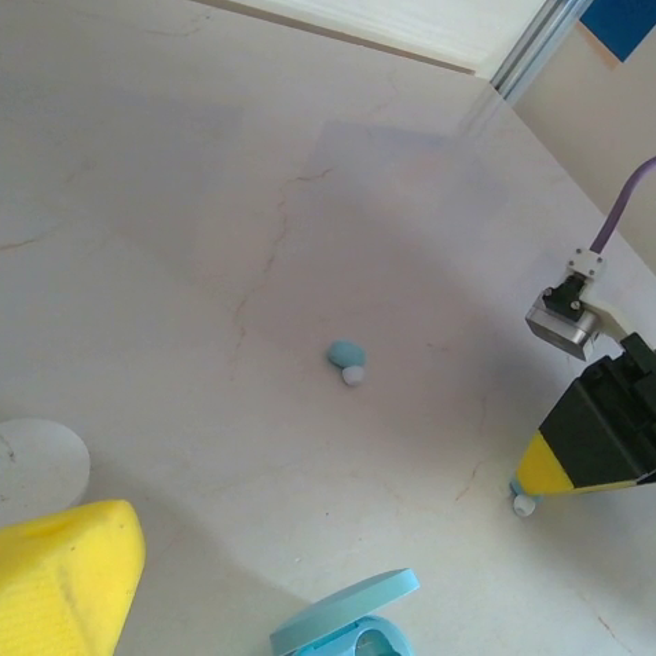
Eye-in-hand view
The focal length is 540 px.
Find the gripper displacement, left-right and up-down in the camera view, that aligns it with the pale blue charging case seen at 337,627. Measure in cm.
2.3 cm to the left; 9.6 cm down
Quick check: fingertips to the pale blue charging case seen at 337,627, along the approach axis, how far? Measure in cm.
4.8 cm
